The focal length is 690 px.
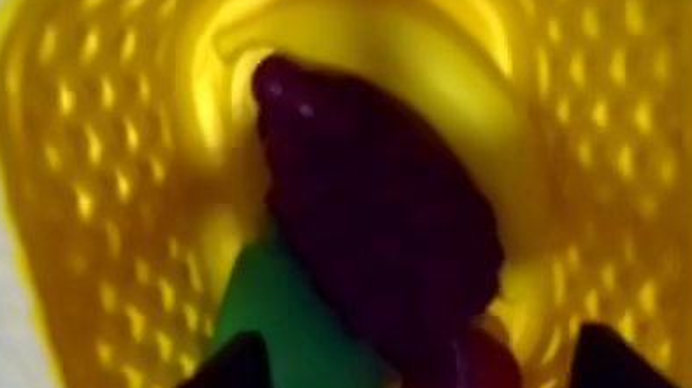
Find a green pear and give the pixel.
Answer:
(287,360)

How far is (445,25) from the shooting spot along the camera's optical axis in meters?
0.224

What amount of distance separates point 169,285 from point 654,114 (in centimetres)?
16.1

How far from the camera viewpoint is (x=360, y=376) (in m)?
0.221

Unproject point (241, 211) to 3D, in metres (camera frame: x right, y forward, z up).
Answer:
(-0.037, 0.242, -0.006)

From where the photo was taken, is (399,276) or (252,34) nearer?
(399,276)

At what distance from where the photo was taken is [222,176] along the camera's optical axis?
9.47 inches

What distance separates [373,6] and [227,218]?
0.090 meters

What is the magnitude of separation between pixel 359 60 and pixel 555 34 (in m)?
0.065

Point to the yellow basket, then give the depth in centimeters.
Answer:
(69, 218), 17.6 centimeters

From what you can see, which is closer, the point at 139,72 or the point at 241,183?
the point at 139,72

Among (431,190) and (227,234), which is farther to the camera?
(227,234)

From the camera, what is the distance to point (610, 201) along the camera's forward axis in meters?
0.213

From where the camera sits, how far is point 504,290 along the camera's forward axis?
25.0cm

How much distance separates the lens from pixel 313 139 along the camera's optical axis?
0.697ft

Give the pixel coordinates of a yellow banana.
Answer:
[366, 44]

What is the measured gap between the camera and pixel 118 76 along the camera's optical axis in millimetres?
195

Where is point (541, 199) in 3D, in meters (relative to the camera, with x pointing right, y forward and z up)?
(0.069, 0.235, -0.002)

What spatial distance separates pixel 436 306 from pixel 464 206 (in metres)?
0.033

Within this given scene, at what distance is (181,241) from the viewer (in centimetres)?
22.7
